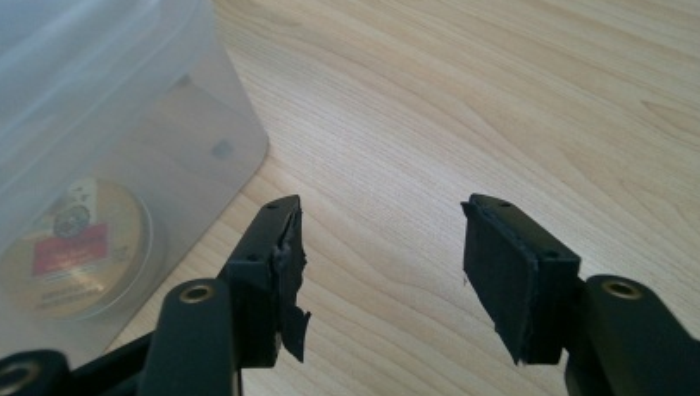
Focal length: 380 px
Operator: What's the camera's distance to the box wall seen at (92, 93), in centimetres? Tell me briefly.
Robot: 11.2 cm or so.
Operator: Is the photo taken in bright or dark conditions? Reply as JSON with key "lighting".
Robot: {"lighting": "bright"}
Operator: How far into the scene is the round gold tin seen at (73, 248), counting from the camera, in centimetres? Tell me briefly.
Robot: Approximately 13.8 cm.
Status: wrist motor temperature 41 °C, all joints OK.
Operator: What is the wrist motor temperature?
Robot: The wrist motor temperature is 41 °C.
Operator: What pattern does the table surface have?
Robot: The table surface has a light wood-grain pattern.
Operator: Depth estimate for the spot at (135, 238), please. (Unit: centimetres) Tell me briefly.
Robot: Close to 16.4 cm.
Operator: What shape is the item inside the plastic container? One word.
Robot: Round
